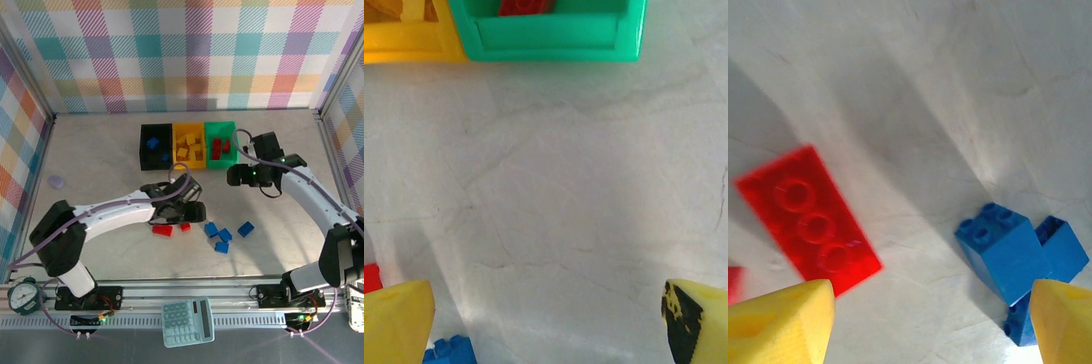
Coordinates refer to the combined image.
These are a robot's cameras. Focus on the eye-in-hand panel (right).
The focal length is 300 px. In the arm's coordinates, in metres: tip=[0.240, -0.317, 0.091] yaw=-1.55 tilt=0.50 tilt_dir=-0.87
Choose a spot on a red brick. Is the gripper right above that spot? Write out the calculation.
Red brick: at (805, 220)
Going straight down, the gripper lands at: (879, 232)
Error right in the picture ≈ -0.035 m
Error up in the picture ≈ 0.016 m
Picture right, in the arm's axes = (cos(yaw), sin(yaw)) = (cos(-1.55), sin(-1.55)) = (0.021, -1.000)
Picture up, in the arm's axes = (-sin(yaw), cos(yaw)) = (1.000, 0.021)
Move = error right × picture right + error up × picture up = -0.035 × (0.021, -1.000) + 0.016 × (1.000, 0.021) = (0.015, 0.035) m
Goal = tip + move = (0.240, -0.317) + (0.015, 0.035) = (0.255, -0.282) m
Distance to move = √(0.015² + 0.035²) = 0.038 m
Lined up (within 0.02 m)? 0.038 ≥ 0.02, so no
